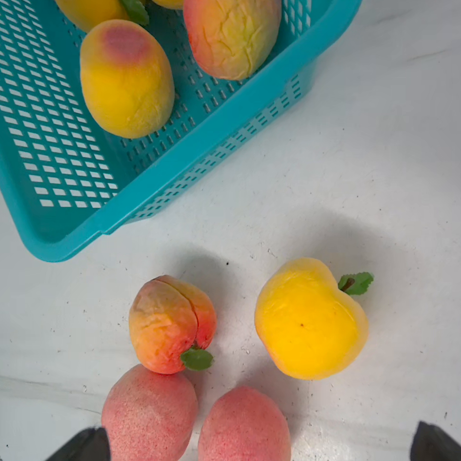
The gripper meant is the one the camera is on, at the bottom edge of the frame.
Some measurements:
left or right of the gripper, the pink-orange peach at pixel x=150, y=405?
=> left
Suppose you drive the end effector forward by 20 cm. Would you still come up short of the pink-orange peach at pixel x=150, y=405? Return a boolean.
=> false
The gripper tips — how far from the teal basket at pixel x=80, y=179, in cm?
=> about 26.9 cm
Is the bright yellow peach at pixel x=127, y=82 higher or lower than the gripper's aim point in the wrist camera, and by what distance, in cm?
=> 9.4 cm up
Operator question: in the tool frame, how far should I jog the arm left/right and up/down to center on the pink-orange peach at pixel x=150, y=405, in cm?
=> 8.3 cm left / 11.1 cm down
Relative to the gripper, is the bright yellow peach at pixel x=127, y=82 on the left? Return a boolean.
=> true
